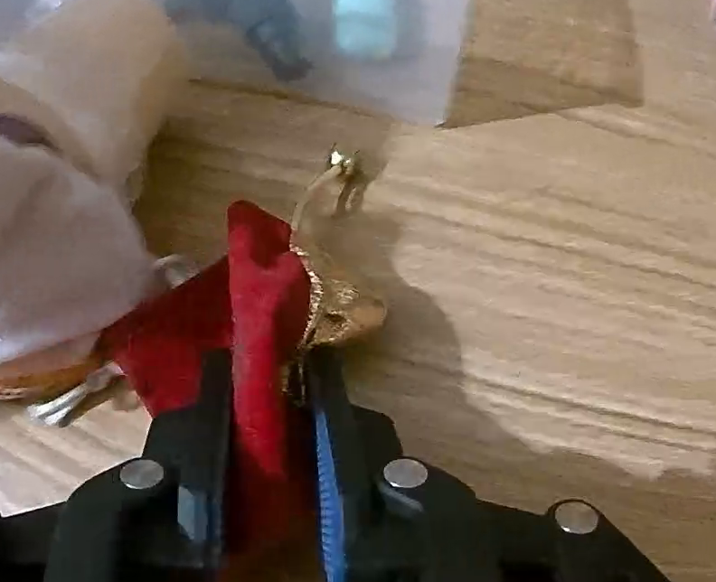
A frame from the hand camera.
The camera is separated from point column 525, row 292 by 5.9 inches.
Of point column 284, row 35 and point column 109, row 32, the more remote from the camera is point column 284, row 35.
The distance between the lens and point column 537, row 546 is 2.9 inches.
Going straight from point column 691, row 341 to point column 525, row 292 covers 2.1 inches.
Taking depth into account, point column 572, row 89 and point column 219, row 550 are 7.7 inches apart.
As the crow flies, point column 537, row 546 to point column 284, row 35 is 6.2 inches.
